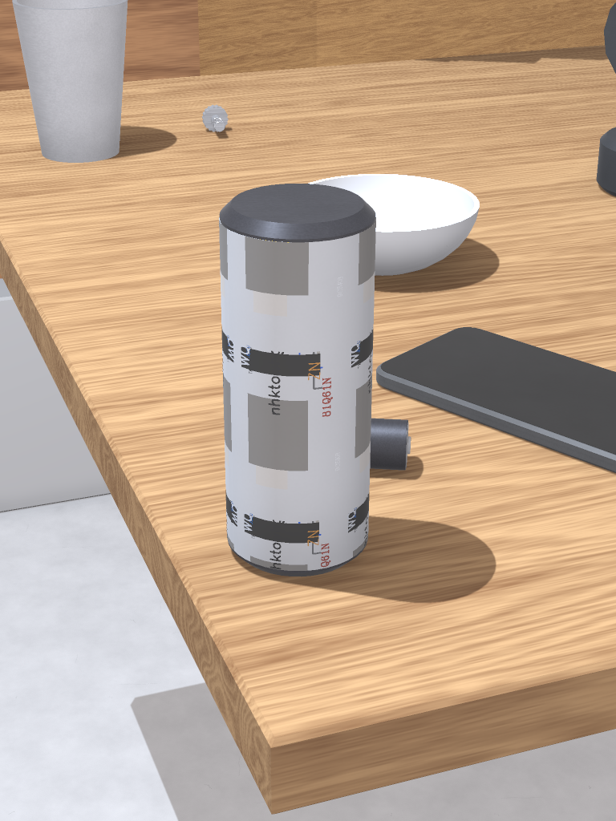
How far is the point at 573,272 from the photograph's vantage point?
80.6 cm

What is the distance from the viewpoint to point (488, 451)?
0.61m

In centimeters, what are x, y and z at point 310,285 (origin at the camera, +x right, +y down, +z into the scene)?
(0.1, -4.1, 46.4)

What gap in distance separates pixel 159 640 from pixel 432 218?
1.27 meters

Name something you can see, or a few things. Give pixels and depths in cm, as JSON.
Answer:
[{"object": "can", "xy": [297, 374], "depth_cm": 47.8}]

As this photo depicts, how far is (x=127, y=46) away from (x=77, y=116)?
67.32 inches

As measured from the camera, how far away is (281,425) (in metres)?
0.49

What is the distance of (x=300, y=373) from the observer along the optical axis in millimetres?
477

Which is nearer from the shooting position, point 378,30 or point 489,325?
point 489,325

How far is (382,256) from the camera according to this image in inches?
30.27

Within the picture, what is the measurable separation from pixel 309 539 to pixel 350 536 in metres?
0.02

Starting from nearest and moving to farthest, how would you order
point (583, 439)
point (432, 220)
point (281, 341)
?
1. point (281, 341)
2. point (583, 439)
3. point (432, 220)

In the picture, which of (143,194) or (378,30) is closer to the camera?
(143,194)

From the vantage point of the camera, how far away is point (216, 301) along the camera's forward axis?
76.4 centimetres

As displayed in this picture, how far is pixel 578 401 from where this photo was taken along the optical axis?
633 millimetres

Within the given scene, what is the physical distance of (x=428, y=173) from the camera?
3.233 ft

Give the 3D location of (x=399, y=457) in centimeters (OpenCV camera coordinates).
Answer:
(3.7, 1.9, 58.0)

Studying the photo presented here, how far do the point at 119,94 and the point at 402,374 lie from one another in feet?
1.45
